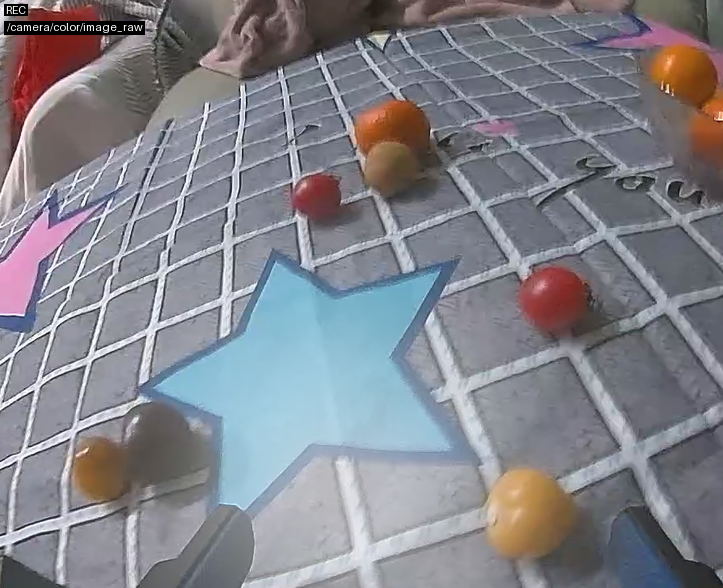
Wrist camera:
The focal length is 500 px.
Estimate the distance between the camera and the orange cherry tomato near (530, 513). 9.8 cm.
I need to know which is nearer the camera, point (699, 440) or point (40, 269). Point (699, 440).
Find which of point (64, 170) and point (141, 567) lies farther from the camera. Point (64, 170).
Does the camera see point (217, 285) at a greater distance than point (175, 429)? Yes.
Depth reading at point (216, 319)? 20.8 cm.
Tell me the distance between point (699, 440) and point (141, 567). 17.5 cm.
